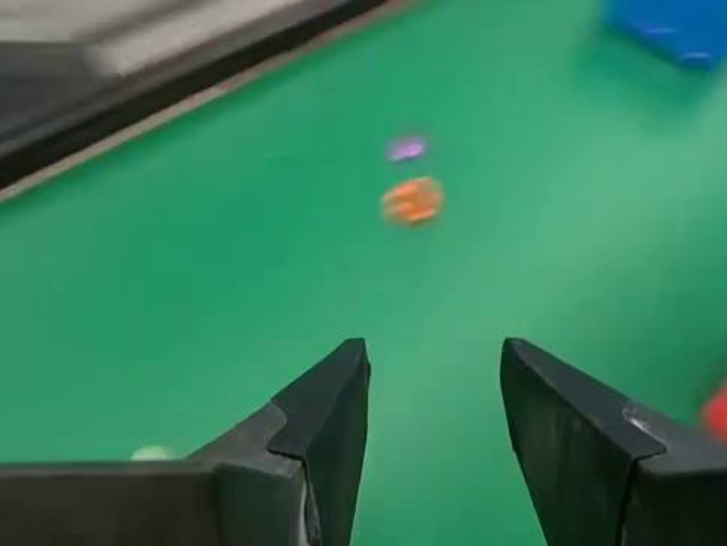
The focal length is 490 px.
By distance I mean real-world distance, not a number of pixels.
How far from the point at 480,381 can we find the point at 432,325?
0.107 feet

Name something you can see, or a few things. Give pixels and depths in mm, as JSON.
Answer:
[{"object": "small orange trinket", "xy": [412, 197], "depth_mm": 264}]

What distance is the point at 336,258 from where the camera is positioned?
0.773 ft

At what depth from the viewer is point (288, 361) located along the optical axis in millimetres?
202

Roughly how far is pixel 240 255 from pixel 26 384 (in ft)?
0.310

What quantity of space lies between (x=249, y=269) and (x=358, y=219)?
0.061 m

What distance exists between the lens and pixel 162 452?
17.6 centimetres

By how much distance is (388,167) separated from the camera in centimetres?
27.6

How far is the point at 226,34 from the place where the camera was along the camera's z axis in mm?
304

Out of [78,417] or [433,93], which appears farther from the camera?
[433,93]

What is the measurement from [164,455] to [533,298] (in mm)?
173

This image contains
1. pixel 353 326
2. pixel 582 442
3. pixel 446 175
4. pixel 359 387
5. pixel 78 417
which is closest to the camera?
pixel 582 442

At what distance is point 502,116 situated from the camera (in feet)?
1.041

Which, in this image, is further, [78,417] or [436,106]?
[436,106]

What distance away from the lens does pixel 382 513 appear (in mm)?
173

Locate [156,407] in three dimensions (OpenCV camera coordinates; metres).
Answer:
(-0.077, 0.050, 0.186)

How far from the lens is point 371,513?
6.79 inches

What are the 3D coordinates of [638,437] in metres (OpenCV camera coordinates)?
(0.035, 0.021, 0.061)
